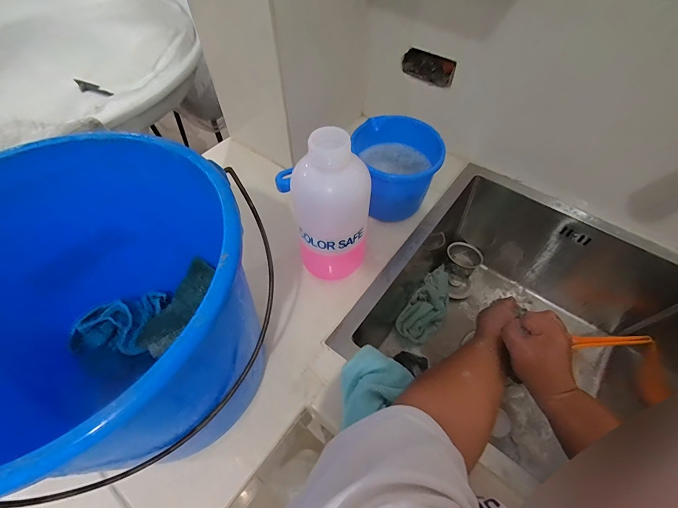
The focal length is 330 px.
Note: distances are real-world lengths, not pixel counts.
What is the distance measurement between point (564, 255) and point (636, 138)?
238mm

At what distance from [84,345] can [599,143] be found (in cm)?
74.3

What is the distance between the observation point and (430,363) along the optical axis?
635mm

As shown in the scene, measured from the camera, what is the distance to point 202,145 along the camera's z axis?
2084 mm

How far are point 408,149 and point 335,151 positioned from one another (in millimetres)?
248

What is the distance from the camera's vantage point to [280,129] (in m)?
0.57

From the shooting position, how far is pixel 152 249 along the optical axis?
1.357 feet

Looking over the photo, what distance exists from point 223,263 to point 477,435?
0.28m

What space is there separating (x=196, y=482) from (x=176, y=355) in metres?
0.28

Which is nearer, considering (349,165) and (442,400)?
(442,400)

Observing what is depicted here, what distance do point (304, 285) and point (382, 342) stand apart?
0.25 m

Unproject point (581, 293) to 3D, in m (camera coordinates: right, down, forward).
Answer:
(0.479, 0.079, 0.657)

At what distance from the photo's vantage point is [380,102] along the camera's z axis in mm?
702

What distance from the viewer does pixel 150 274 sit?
0.43 meters

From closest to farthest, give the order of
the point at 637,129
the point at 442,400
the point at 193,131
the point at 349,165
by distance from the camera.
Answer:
the point at 442,400, the point at 349,165, the point at 637,129, the point at 193,131

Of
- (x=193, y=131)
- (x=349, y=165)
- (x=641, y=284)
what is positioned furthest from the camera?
(x=193, y=131)

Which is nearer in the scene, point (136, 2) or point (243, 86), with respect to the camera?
point (243, 86)

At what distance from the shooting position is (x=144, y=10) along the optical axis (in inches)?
57.23

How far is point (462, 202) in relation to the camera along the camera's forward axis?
660mm

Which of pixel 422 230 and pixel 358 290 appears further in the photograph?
pixel 422 230

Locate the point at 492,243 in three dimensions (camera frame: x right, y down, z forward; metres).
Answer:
(0.351, -0.025, 0.759)

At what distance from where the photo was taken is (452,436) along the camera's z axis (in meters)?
0.30

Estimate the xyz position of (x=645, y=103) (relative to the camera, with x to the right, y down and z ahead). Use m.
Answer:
(0.382, -0.188, 0.415)
